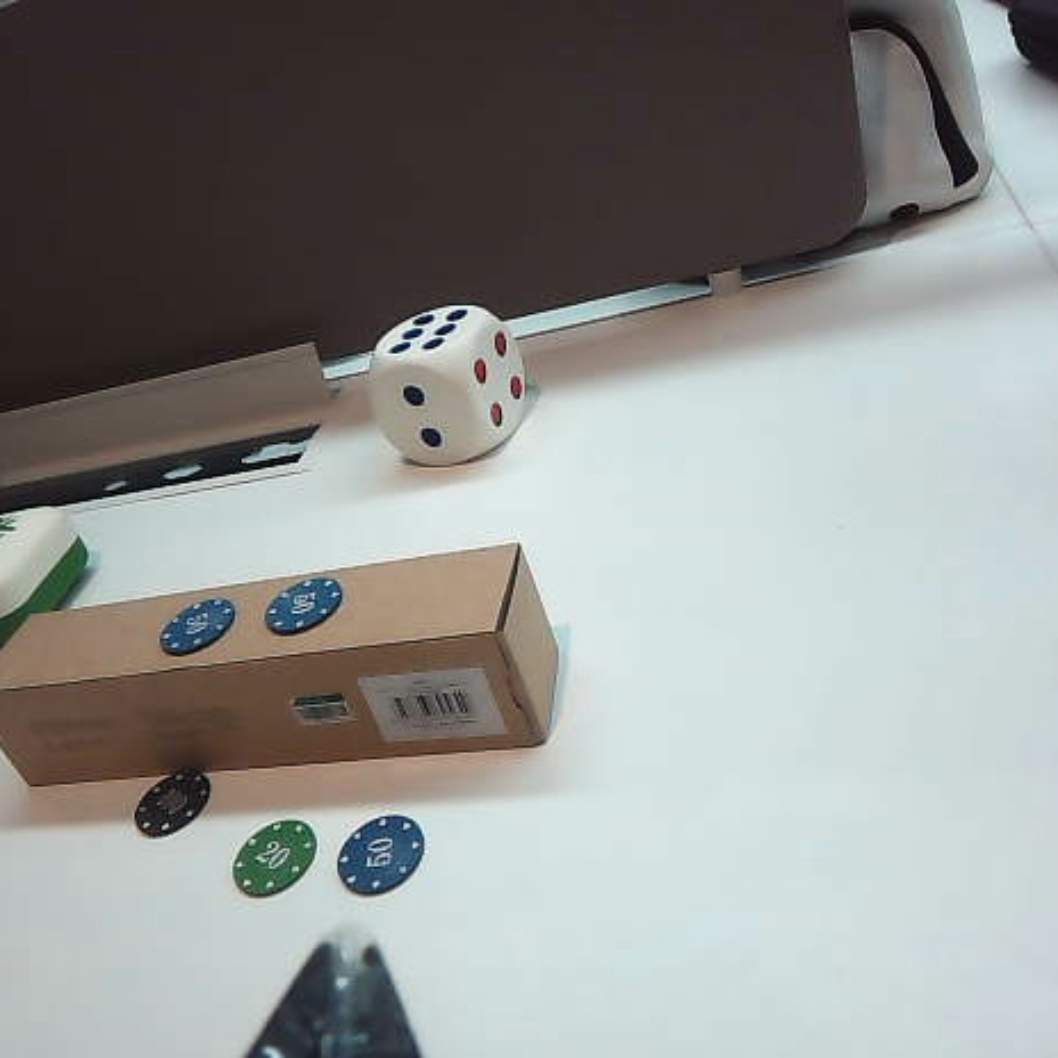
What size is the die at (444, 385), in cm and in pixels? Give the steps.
True size ≈ 10.6 cm
Endpoints: (370, 398), (523, 372)
Apparent size = √((523 − 370)² + (398 − 372)²) = 155 px
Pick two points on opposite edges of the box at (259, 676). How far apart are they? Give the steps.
True size ≈ 9.1 cm
Endpoints: (248, 582), (271, 765)
Apparent size = √((271 − 248)² + (765 − 582)²) = 184 px
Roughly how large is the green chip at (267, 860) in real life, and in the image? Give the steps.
True size ≈ 3.7 cm
Endpoints: (235, 877), (313, 838)
Apparent size = √((313 − 235)² + (877 − 838)²) = 87 px
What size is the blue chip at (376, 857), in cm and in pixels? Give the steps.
True size ≈ 3.9 cm
Endpoints: (342, 880), (420, 828)
Apparent size = √((420 − 342)² + (880 − 828)²) = 94 px
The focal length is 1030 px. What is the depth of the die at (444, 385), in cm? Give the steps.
Depth = focal length × true size / apparent size = 1030 × 10.6 / 155 = 70.4 cm
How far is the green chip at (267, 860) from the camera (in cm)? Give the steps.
Depth = focal length × true size / apparent size = 1030 × 3.7 / 87 = 43.8 cm
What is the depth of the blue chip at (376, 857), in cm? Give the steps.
Depth = focal length × true size / apparent size = 1030 × 3.9 / 94 = 42.7 cm
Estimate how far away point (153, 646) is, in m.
0.510
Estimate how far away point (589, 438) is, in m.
0.671
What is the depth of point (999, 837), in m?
0.357
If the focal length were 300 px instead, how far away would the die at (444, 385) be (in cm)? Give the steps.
Depth = focal length × true size / apparent size = 300 × 10.6 / 155 = 20.5 cm
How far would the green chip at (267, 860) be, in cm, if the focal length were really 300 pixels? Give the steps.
Depth = focal length × true size / apparent size = 300 × 3.7 / 87 = 12.8 cm
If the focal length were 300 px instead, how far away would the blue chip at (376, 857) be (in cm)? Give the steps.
Depth = focal length × true size / apparent size = 300 × 3.9 / 94 = 12.4 cm
